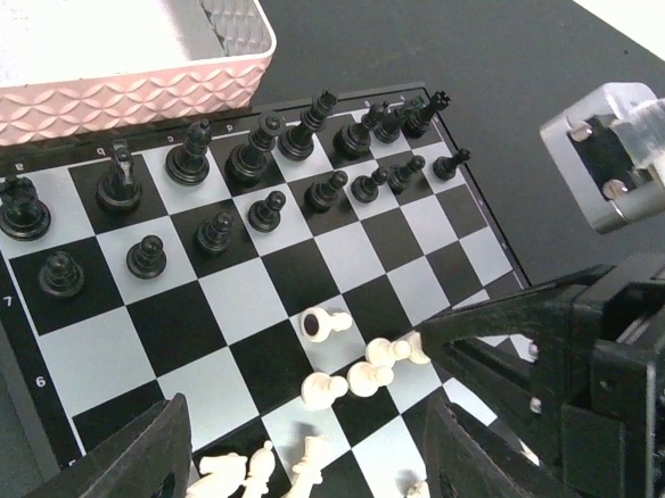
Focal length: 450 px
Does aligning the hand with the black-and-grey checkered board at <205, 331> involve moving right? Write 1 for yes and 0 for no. 0
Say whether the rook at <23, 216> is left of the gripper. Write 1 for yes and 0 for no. 1
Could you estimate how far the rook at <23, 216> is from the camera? About 159 millimetres.
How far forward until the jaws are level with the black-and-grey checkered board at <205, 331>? About 85 millimetres.
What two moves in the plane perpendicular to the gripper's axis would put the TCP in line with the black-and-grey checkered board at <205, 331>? 44 millimetres left / 32 millimetres down.
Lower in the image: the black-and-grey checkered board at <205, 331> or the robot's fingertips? The robot's fingertips.
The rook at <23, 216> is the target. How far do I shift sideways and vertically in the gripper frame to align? 104 millimetres left / 20 millimetres up.
